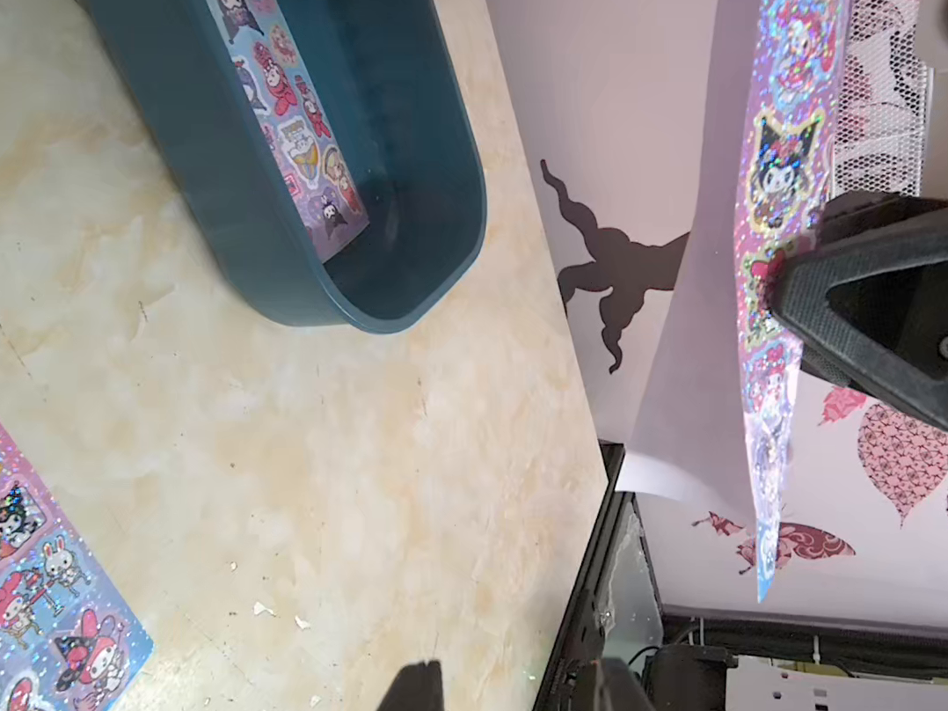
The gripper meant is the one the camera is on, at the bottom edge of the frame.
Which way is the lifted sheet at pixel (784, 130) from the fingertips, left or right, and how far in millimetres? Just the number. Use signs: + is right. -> 71
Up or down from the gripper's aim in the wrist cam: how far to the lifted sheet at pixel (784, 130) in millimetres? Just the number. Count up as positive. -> 70
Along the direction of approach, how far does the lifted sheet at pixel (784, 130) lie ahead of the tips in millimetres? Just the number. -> 98
